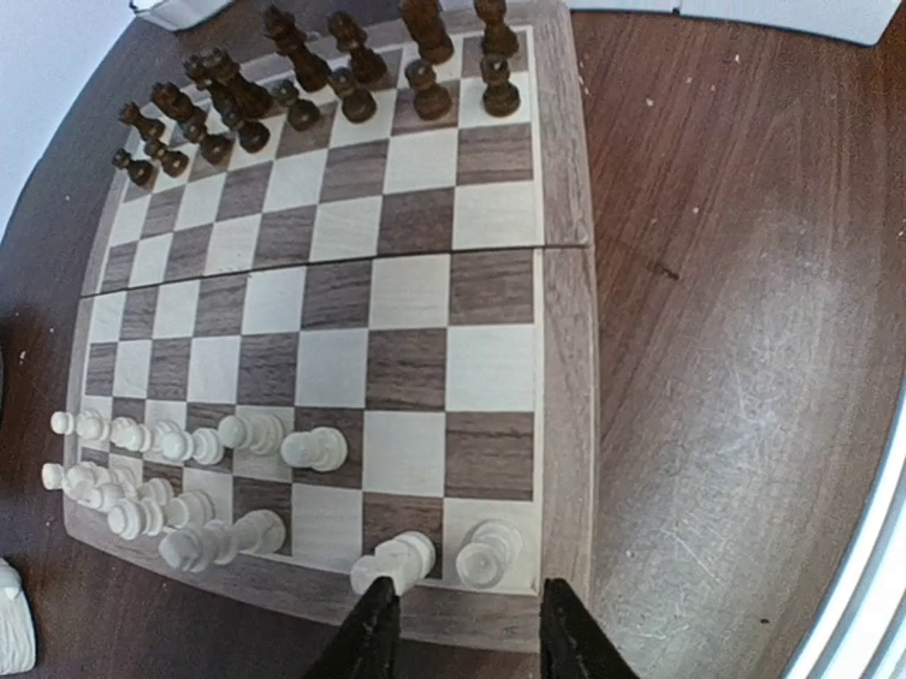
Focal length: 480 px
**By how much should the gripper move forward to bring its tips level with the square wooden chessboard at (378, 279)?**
The square wooden chessboard at (378, 279) is 11.1 centimeters ahead.

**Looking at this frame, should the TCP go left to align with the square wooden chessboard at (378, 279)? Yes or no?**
Yes

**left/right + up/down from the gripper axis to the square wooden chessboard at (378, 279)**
The sideways and vertical offset from the gripper's axis to the square wooden chessboard at (378, 279) is 3.6 centimeters left and 3.9 centimeters up.

